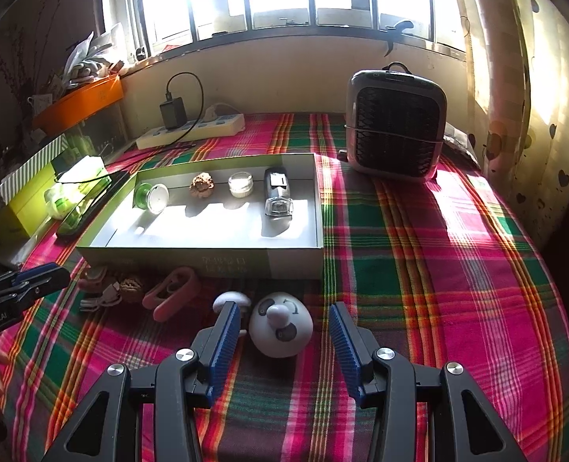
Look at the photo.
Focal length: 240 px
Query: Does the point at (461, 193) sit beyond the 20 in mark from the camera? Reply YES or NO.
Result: NO.
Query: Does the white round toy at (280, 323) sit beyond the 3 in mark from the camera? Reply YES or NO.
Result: YES.
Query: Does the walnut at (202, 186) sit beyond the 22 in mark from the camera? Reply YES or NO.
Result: NO.
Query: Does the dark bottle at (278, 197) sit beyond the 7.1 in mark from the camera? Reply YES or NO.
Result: YES.
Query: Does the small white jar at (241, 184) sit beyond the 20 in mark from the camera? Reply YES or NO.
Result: NO.
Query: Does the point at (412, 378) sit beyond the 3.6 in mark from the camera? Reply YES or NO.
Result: NO.
